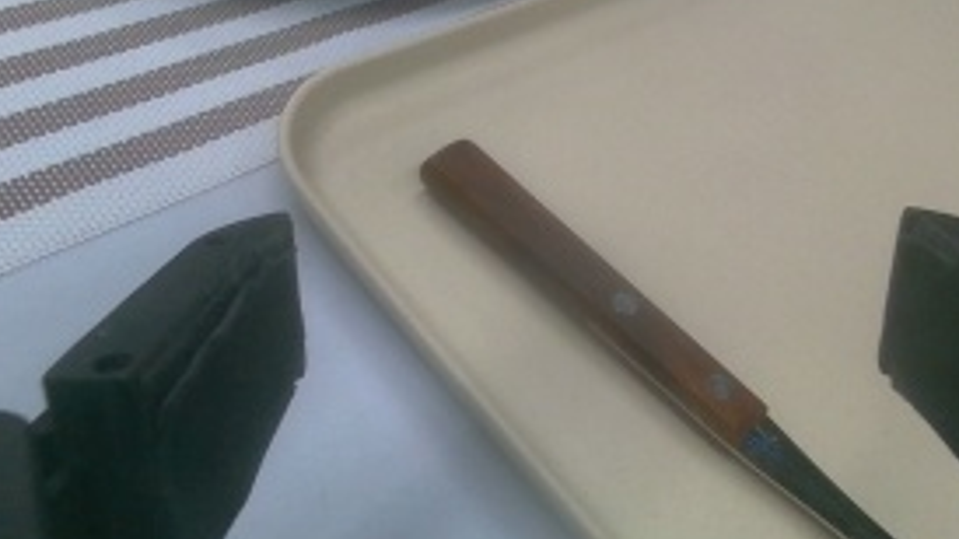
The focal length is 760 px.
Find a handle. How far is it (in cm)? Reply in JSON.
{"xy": [463, 176], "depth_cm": 18.9}
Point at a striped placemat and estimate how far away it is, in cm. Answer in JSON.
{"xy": [47, 54], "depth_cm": 21.0}
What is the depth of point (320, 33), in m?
0.237
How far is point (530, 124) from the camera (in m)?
0.223
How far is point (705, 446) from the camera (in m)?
0.164
